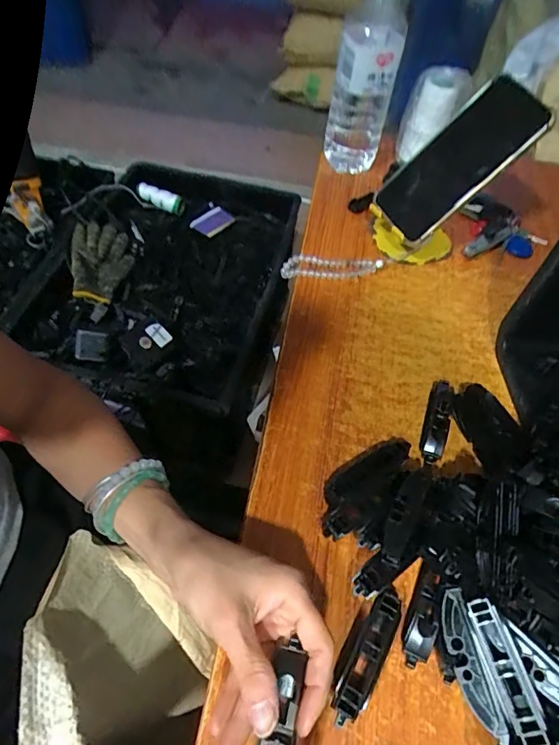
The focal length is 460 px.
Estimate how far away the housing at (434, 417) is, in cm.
39.9
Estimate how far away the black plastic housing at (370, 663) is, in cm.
29.2
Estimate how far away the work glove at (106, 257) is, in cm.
92.4
